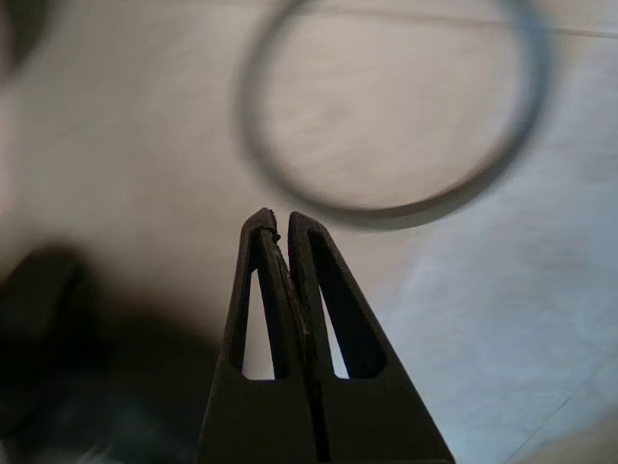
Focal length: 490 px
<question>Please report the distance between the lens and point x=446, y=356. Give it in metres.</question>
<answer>The camera is separated from point x=446, y=356 by 0.683 metres.</answer>
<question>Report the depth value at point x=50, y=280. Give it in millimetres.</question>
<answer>Relative to the camera, point x=50, y=280 sits at a depth of 483 millimetres.</answer>
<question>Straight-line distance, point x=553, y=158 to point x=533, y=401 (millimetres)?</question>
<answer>The segment joining point x=553, y=158 and point x=533, y=401 has a length of 431 millimetres.</answer>
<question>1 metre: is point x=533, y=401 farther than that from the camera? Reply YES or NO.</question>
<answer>NO</answer>
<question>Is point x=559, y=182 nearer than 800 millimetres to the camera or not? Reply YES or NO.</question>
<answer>YES</answer>
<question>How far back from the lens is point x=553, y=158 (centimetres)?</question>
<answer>The camera sees point x=553, y=158 at a depth of 47.8 centimetres.</answer>
